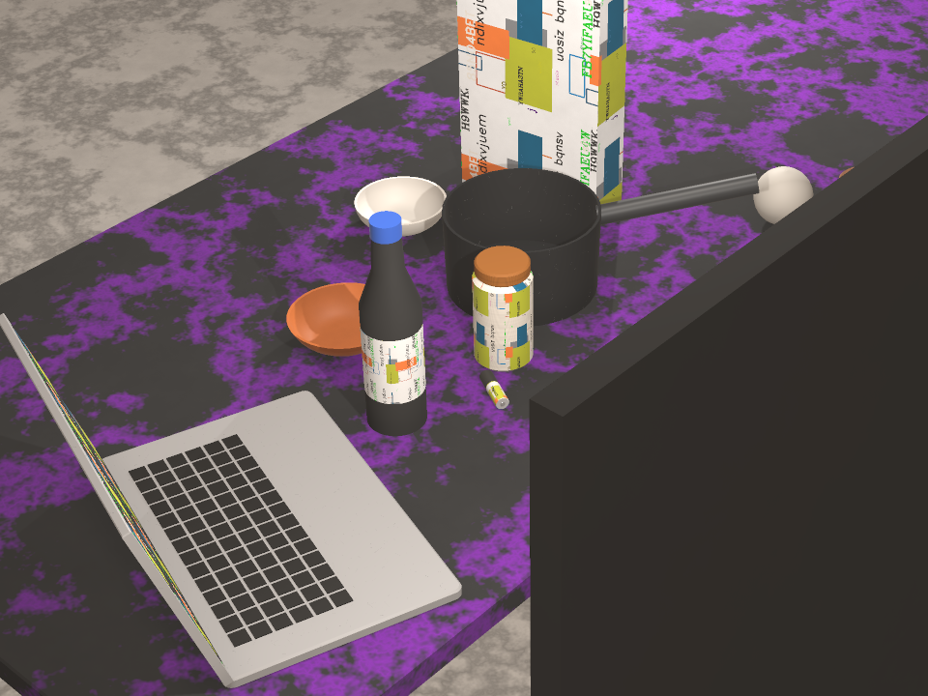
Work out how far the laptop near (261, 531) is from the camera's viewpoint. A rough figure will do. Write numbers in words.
five feet
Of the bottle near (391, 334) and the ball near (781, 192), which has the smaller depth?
the bottle
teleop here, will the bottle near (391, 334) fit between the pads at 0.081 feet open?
no
